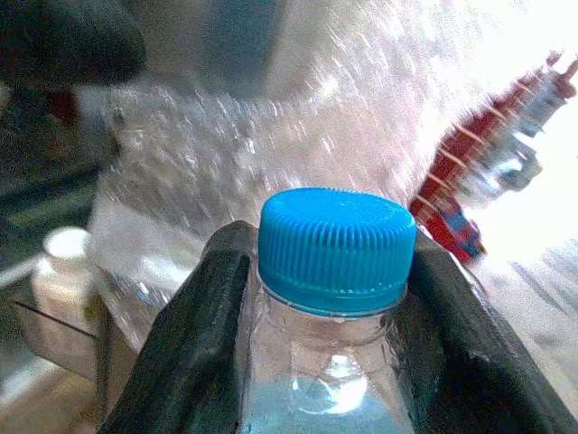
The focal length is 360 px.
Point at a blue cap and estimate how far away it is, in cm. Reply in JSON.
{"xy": [333, 244], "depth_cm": 6.1}
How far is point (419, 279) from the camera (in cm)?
7.0
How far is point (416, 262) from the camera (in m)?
0.073
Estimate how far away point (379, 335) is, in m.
0.075
